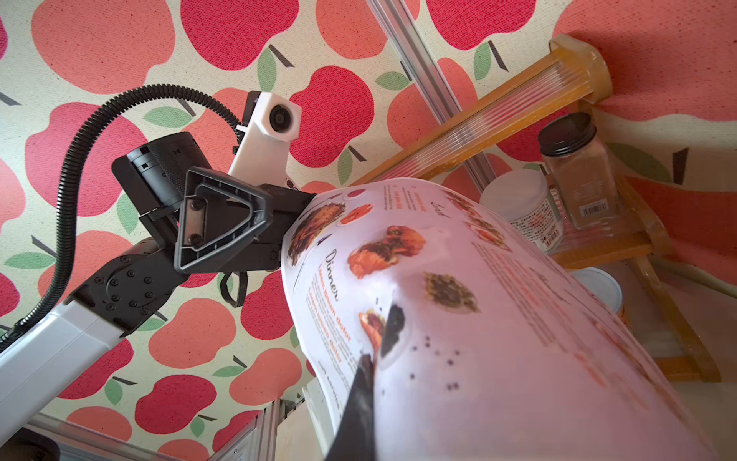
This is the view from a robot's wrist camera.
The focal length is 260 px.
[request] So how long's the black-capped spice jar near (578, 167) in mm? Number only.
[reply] 106
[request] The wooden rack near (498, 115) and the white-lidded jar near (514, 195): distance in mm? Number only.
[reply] 80
